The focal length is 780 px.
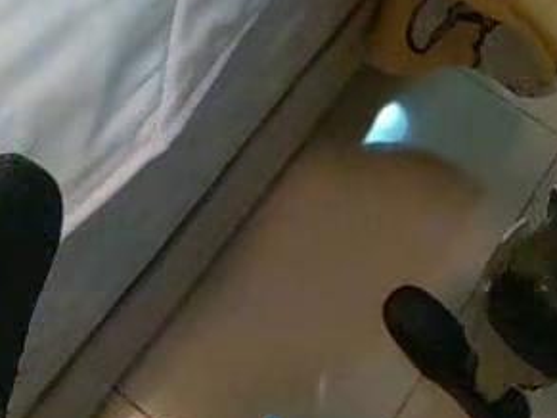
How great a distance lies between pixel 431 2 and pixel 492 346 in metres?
0.289

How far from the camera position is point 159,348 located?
837 millimetres

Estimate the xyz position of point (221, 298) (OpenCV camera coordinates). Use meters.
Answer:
(-0.065, 0.098, 0.859)

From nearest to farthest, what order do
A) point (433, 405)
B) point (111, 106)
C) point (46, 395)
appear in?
1. point (111, 106)
2. point (46, 395)
3. point (433, 405)

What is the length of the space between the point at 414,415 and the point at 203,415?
0.222 meters

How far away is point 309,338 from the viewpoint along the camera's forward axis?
85.9 centimetres

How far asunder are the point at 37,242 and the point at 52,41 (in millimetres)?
244

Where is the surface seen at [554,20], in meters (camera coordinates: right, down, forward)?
(0.187, -0.128, 0.531)

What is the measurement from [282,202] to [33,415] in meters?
0.412

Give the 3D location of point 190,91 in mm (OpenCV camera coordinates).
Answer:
(-44, -58, 382)

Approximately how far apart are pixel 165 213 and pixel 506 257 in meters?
0.239

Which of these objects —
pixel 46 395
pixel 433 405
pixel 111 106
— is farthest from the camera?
pixel 433 405

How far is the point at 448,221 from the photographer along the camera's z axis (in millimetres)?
914

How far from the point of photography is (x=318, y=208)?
2.951 feet

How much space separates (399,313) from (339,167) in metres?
0.183

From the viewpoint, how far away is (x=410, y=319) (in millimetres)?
830

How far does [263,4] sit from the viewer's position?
420 mm

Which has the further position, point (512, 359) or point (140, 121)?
point (512, 359)

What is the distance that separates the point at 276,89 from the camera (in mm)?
578

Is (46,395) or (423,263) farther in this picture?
(423,263)

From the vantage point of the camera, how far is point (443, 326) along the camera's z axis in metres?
0.825

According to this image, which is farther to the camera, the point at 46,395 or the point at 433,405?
the point at 433,405

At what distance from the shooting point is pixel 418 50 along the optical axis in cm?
73.9
